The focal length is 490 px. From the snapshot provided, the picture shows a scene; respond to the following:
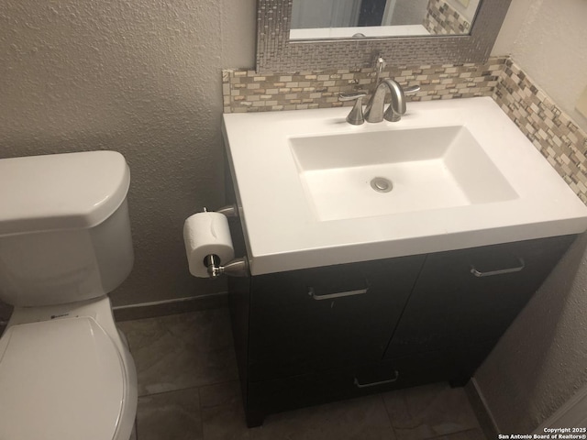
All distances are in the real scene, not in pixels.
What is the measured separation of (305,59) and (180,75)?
0.97 feet

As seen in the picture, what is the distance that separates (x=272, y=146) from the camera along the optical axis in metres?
1.14

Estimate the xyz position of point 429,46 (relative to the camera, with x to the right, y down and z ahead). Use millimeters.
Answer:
(335, -427, 1203)

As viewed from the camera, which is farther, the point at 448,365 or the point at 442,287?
the point at 448,365

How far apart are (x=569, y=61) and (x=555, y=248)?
0.43 meters

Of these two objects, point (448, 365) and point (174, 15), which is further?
point (448, 365)

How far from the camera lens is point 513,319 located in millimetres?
1366

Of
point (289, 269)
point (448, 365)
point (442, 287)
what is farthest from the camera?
point (448, 365)

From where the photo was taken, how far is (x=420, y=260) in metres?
1.03

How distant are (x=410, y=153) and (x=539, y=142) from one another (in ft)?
1.02

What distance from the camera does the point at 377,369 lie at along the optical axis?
4.57 ft

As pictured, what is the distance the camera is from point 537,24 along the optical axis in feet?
3.88

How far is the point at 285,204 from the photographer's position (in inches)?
39.1

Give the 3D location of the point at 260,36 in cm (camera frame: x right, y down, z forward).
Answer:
(-7, -41, 108)

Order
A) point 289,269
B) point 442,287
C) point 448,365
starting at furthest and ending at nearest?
point 448,365 > point 442,287 > point 289,269

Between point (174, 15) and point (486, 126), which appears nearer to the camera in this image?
point (174, 15)

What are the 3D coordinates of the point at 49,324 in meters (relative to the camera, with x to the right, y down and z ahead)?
(-0.61, 0.26, 1.22)

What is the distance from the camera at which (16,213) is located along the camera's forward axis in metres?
1.03

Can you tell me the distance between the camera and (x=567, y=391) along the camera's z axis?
1.25 m

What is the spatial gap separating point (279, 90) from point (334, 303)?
0.53 meters

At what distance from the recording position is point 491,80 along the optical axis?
1.32m

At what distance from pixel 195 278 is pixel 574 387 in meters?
1.16

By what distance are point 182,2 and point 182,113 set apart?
0.27 m
